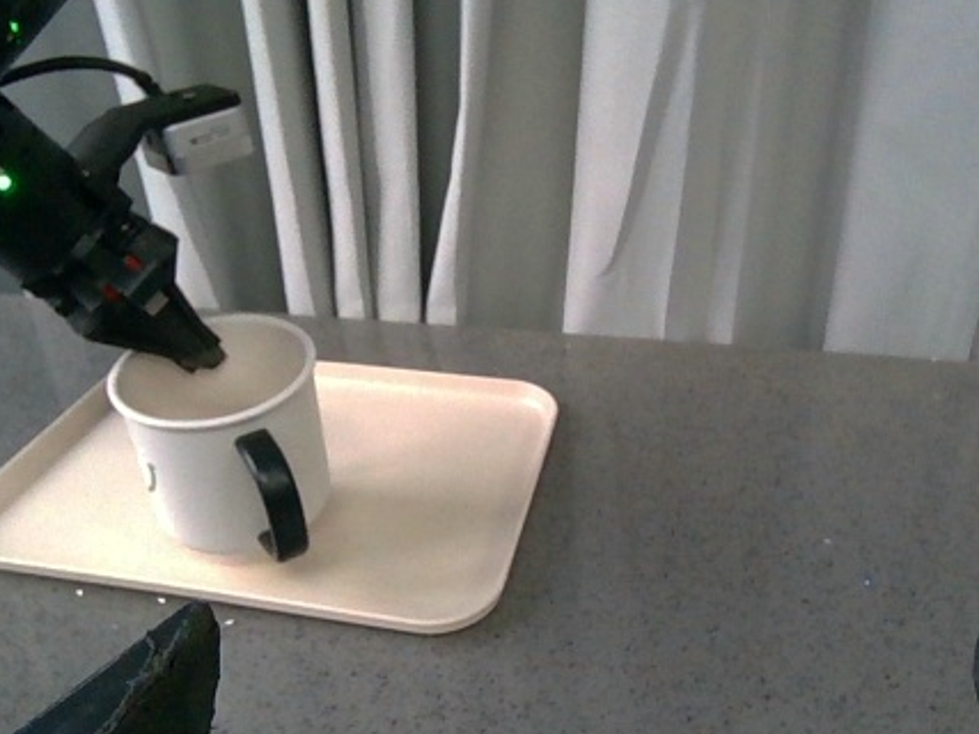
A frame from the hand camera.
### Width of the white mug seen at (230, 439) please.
For the white mug seen at (230, 439), the width is 3.6 in.

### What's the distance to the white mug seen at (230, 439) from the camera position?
The white mug seen at (230, 439) sits 16.3 in from the camera.

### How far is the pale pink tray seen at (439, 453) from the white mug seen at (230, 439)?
The vector from the pale pink tray seen at (439, 453) to the white mug seen at (230, 439) has a length of 6.5 in.

